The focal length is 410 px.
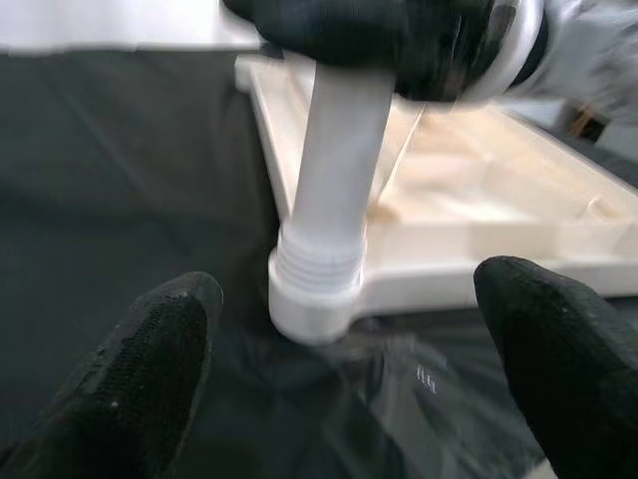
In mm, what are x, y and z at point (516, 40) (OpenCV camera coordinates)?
(79, -81, 163)

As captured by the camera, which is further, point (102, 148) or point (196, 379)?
point (102, 148)

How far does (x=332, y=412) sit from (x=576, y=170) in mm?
319

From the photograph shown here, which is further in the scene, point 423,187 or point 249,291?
point 423,187

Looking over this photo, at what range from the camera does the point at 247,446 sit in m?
0.188

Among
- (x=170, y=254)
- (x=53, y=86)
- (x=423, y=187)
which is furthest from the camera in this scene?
(x=53, y=86)

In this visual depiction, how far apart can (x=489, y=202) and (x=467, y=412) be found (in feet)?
0.794

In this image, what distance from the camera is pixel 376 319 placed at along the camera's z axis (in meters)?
0.249

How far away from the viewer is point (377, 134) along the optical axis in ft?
0.576

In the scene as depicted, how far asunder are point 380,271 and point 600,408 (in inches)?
7.17

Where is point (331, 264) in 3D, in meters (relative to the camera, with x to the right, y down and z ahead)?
(0.005, 0.012, 0.208)

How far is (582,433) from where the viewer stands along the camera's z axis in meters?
0.063

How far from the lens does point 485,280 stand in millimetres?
96

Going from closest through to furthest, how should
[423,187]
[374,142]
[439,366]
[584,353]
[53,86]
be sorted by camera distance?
[584,353] < [374,142] < [439,366] < [423,187] < [53,86]

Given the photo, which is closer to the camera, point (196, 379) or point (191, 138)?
point (196, 379)

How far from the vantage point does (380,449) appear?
0.625 ft

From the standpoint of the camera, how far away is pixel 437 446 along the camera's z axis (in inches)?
7.60

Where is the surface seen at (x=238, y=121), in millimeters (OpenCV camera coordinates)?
(-99, -144, 489)

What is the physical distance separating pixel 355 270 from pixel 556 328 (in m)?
0.151

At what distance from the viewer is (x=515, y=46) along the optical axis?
0.164 meters

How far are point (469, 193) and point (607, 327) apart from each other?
360 millimetres

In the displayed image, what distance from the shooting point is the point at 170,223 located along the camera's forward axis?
322 mm

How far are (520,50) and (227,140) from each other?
34.0 centimetres
